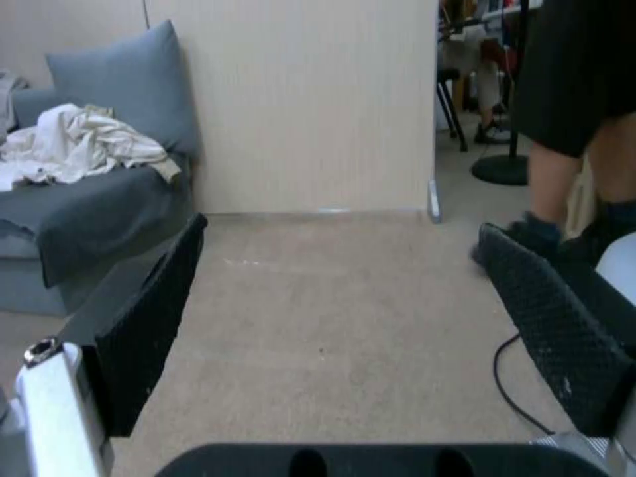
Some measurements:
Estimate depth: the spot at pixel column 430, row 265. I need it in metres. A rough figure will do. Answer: 1.09 metres
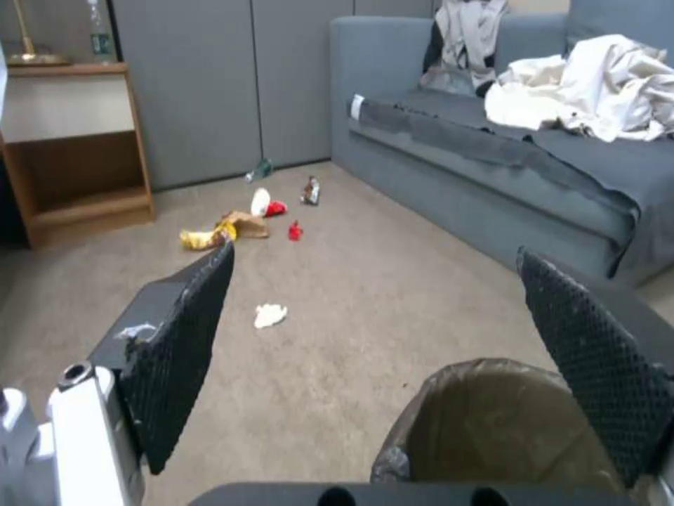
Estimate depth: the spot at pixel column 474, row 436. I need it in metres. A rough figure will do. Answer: 0.36 metres
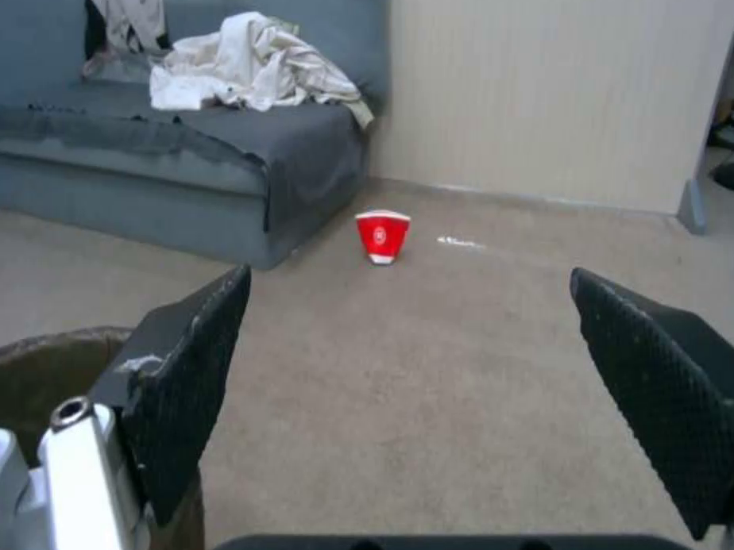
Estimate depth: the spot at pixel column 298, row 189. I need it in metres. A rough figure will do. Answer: 1.05 metres
